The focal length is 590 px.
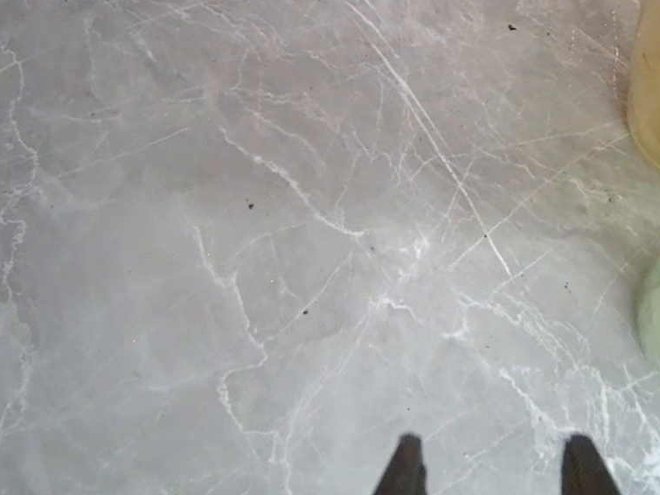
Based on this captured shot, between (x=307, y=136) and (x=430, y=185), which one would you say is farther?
(x=307, y=136)

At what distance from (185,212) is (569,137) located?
175mm

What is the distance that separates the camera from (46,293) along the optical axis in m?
0.312

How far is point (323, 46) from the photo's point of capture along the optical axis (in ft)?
0.925

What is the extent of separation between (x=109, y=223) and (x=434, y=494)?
0.181 m

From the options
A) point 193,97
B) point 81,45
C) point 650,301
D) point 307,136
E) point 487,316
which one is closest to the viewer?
point 650,301

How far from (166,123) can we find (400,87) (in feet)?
0.366

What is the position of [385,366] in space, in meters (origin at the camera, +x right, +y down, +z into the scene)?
(0.025, 0.044, 0.259)

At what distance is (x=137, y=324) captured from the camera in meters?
0.296

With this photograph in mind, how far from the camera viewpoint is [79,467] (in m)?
0.297

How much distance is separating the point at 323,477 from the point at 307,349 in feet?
0.153

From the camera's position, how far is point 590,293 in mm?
233

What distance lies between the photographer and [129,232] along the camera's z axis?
0.303 metres

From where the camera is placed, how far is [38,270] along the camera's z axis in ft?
1.033

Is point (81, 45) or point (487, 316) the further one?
point (81, 45)

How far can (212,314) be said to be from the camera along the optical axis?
0.937 ft

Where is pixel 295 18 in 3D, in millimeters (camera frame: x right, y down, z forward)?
(-16, -104, 288)

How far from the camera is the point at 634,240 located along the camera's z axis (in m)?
0.228

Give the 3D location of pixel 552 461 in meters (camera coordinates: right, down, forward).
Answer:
(0.088, 0.078, 0.233)

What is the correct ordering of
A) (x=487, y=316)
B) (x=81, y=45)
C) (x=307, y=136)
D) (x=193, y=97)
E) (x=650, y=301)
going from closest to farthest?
(x=650, y=301)
(x=487, y=316)
(x=307, y=136)
(x=193, y=97)
(x=81, y=45)

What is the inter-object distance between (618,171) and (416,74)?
10.1 cm

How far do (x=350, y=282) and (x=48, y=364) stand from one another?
0.438 ft

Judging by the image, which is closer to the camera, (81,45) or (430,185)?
(430,185)
